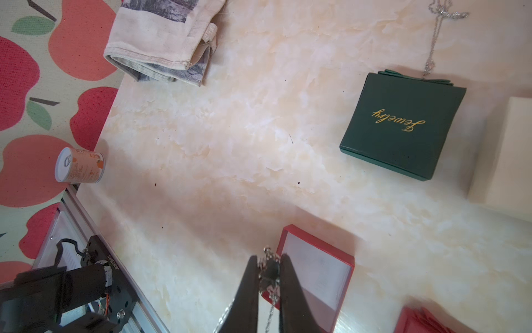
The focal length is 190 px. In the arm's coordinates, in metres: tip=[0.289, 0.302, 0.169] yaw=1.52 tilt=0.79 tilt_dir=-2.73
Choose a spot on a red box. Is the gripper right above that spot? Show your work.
Red box: at (324, 266)
Where the gripper would land: (268, 267)
Error right in the picture: about 0.005 m
Error up in the picture: about -0.036 m
Picture right, in the arm's axes = (cos(yaw), sin(yaw)) = (cos(1.52), sin(1.52)) = (0.051, 0.999)
Picture up, in the arm's axes = (-sin(yaw), cos(yaw)) = (-0.999, 0.051)
Move = error right * picture right + error up * picture up = 0.005 * (0.051, 0.999) + (-0.036) * (-0.999, 0.051) = (0.036, 0.003) m
Goal = tip + move = (0.289, 0.302) + (0.036, 0.003) = (0.325, 0.305) m
Length of the move = sqrt(0.036^2 + 0.003^2) = 0.036 m
Lined up (within 0.02 m)? 0.036 >= 0.02, so no
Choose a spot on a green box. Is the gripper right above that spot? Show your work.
Green box: at (398, 128)
Where the gripper would land: (268, 267)
Error right in the picture: about 0.088 m
Error up in the picture: about 0.100 m
Picture right, in the arm's axes = (cos(yaw), sin(yaw)) = (cos(1.52), sin(1.52)) = (0.051, 0.999)
Picture up, in the arm's axes = (-sin(yaw), cos(yaw)) = (-0.999, 0.051)
Move = error right * picture right + error up * picture up = 0.088 * (0.051, 0.999) + 0.100 * (-0.999, 0.051) = (-0.095, 0.093) m
Goal = tip + move = (0.289, 0.302) + (-0.095, 0.093) = (0.194, 0.395) m
Length of the move = sqrt((-0.095)^2 + 0.093^2) = 0.133 m
Lined up (within 0.02 m)? 0.133 >= 0.02, so no
